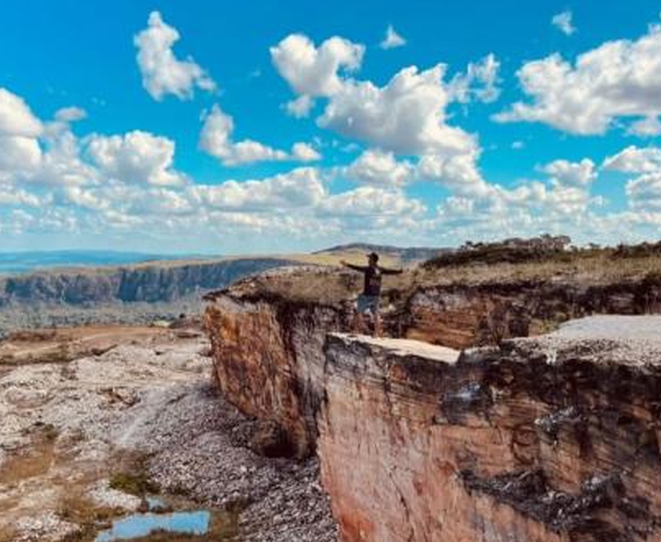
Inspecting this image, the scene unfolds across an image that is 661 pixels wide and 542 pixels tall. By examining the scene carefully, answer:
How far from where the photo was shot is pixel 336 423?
49.4 ft

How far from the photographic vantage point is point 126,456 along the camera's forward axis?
36.0 m

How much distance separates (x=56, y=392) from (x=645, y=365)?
47473 millimetres

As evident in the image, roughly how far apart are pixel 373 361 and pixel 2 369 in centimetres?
5834

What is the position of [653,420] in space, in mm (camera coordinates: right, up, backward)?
(3682, -1698, -8009)

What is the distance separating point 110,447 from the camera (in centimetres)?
3746

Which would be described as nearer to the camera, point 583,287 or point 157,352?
point 583,287

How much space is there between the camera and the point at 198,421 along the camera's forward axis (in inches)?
1507

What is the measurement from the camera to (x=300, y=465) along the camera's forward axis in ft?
96.8

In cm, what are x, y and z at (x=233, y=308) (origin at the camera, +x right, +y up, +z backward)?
(-520, -204, -3852)

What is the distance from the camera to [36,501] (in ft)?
97.6

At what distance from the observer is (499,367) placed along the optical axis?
410 inches

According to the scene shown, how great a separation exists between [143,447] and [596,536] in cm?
3175

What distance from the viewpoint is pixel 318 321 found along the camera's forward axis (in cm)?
2911

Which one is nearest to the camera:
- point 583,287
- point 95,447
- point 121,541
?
point 583,287

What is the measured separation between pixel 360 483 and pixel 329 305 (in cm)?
1449

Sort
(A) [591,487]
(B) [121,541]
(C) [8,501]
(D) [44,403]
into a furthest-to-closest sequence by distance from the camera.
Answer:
(D) [44,403]
(C) [8,501]
(B) [121,541]
(A) [591,487]

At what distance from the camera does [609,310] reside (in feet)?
63.8

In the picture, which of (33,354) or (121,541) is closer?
(121,541)

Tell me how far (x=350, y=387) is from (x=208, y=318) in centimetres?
3019

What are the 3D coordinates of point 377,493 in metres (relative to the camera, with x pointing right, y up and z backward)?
(0.90, -4.30, -13.67)

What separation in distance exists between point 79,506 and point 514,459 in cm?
2362

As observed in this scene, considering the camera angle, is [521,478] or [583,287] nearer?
[521,478]
